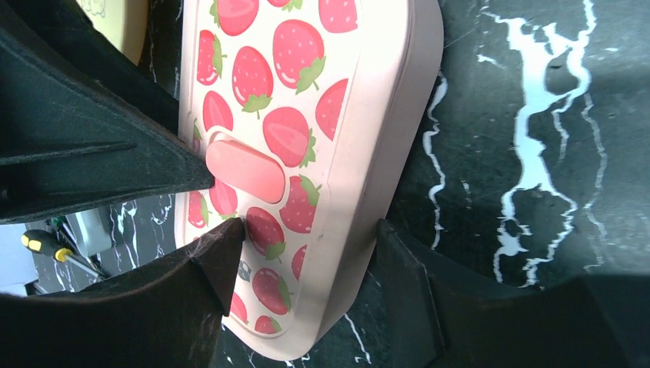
[request] Depth comparison between the surface at (x=365, y=282) and the surface at (x=452, y=220): which is farther? Reply in plain English.
[reply] Out of the surface at (x=365, y=282) and the surface at (x=452, y=220), the one further from the camera is the surface at (x=365, y=282).
[request] 5.3 inches: is the surface at (x=405, y=328) farther than that from the camera?
[reply] No
[request] Estimate the camera's range to the surface at (x=39, y=190). Reply in plain English.
[reply] The picture puts the surface at (x=39, y=190) at a depth of 5.2 inches.
[request] Let me know how far beyond the surface at (x=373, y=341) the surface at (x=109, y=244) sits along the viewing direction. Reply in plain English.
[reply] In this image, the surface at (x=109, y=244) is behind the surface at (x=373, y=341) by roughly 7.0 inches.
[request] From where this photo was taken, how far away is the surface at (x=465, y=205)? Reply in plain English.
[reply] The surface at (x=465, y=205) sits 5.6 inches from the camera.
[request] how far apart the surface at (x=365, y=282) and the surface at (x=405, y=328)
Reply in plain English.
[reply] distance from the surface at (x=365, y=282) to the surface at (x=405, y=328) is roughly 3.8 inches
[request] The surface at (x=465, y=205) to the surface at (x=109, y=244), how far? Reply in plain English.
[reply] Straight-line distance, the surface at (x=465, y=205) to the surface at (x=109, y=244): 14.6 inches.
